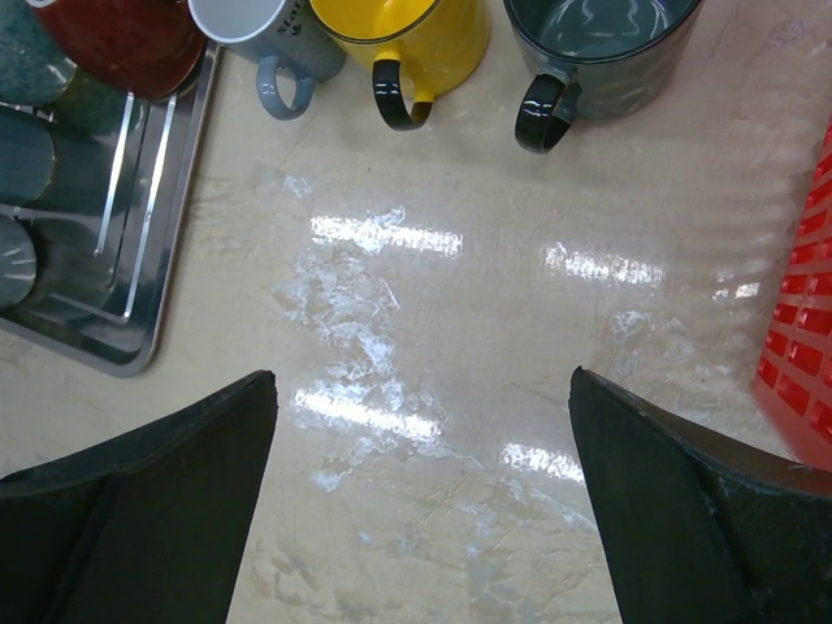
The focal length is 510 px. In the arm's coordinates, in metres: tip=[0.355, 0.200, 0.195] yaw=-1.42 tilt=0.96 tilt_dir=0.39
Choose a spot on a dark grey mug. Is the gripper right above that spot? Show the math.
Dark grey mug: pixel (599, 42)
Going straight down, the gripper lands at: (516, 360)
Error right in the image ≈ 0.053 m
Error up in the image ≈ 0.187 m
Image right, in the arm's axes = (cos(yaw), sin(yaw)) = (cos(-1.42), sin(-1.42)) = (0.150, -0.989)
Image up, in the arm's axes = (-sin(yaw), cos(yaw)) = (0.989, 0.150)
Move = error right × image right + error up × image up = 0.053 × (0.150, -0.989) + 0.187 × (0.989, 0.150) = (0.193, -0.024) m
Goal = tip + move = (0.355, 0.200) + (0.193, -0.024) = (0.548, 0.176) m
Distance to move = √(0.193² + (-0.024)²) = 0.194 m
Lined up (within 0.02 m)? 0.194 ≥ 0.02, so no
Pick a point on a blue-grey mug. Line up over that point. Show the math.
Blue-grey mug: pixel (278, 35)
Going straight down, the gripper lands at: (516, 360)
Error right in the image ≈ -0.115 m
Error up in the image ≈ 0.180 m
Image right, in the arm's axes = (cos(yaw), sin(yaw)) = (cos(-1.42), sin(-1.42)) = (0.150, -0.989)
Image up, in the arm's axes = (-sin(yaw), cos(yaw)) = (0.989, 0.150)
Move = error right × image right + error up × image up = -0.115 × (0.150, -0.989) + 0.180 × (0.989, 0.150) = (0.161, 0.141) m
Goal = tip + move = (0.355, 0.200) + (0.161, 0.141) = (0.516, 0.341) m
Distance to move = √(0.161² + 0.141²) = 0.214 m
Lined up already (within 0.02 m)? 0.214 ≥ 0.02, so no
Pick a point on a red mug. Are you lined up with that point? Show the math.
Red mug: pixel (139, 46)
Going straight down, the gripper lands at: (516, 360)
Error right in the image ≈ -0.255 m
Error up in the image ≈ 0.220 m
Image right, in the arm's axes = (cos(yaw), sin(yaw)) = (cos(-1.42), sin(-1.42)) = (0.150, -0.989)
Image up, in the arm's axes = (-sin(yaw), cos(yaw)) = (0.989, 0.150)
Move = error right × image right + error up × image up = -0.255 × (0.150, -0.989) + 0.220 × (0.989, 0.150) = (0.179, 0.285) m
Goal = tip + move = (0.355, 0.200) + (0.179, 0.285) = (0.534, 0.485) m
Distance to move = √(0.179² + 0.285²) = 0.337 m
Lined up (within 0.02 m)? 0.337 ≥ 0.02, so no
